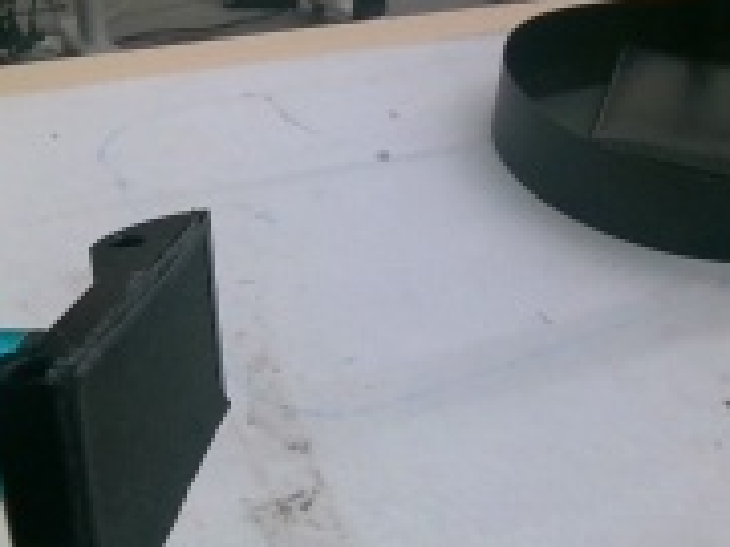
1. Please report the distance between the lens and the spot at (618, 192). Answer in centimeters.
28.0 cm
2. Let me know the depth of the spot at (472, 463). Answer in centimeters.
21.0 cm
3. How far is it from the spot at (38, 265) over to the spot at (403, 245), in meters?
0.109 m
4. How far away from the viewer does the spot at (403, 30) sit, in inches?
16.9 in
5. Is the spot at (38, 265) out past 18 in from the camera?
No
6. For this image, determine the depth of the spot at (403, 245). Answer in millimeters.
282 mm
